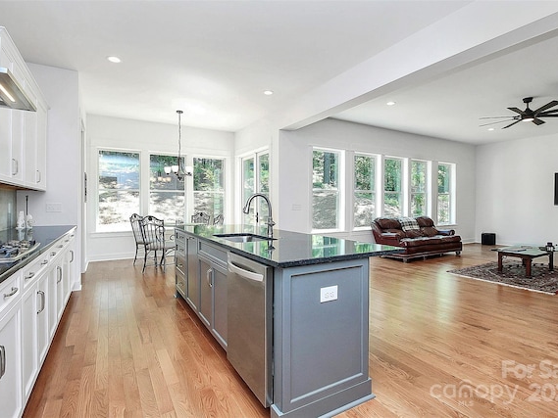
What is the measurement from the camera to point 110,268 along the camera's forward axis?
5627 mm

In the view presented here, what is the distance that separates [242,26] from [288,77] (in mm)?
1355

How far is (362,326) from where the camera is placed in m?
1.89

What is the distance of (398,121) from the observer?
6.74 m

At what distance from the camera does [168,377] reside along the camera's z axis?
217cm

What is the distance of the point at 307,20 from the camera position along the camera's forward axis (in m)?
3.01

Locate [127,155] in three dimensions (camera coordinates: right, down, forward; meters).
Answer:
(-3.16, -1.13, 6.70)

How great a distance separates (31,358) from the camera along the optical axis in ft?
6.12

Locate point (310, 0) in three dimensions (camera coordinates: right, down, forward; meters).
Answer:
(0.27, -1.80, 2.71)

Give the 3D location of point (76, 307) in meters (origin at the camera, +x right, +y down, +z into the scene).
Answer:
(-2.25, 1.10, 3.59)

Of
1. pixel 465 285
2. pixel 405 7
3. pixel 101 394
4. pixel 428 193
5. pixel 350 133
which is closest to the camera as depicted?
pixel 101 394

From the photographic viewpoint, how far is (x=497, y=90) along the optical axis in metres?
4.73

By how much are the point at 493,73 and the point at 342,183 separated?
341 centimetres

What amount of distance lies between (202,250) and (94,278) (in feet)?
9.97

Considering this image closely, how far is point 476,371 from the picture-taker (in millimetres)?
2171

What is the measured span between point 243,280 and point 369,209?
6.01 metres

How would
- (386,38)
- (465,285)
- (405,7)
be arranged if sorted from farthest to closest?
(465,285) > (386,38) > (405,7)

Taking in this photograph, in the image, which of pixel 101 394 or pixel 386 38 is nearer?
pixel 101 394

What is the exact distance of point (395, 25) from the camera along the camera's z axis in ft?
10.0

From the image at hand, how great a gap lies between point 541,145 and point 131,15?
9.39 m

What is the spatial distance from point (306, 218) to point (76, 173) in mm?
3884

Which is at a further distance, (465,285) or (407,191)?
(407,191)

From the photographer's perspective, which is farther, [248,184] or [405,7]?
[248,184]
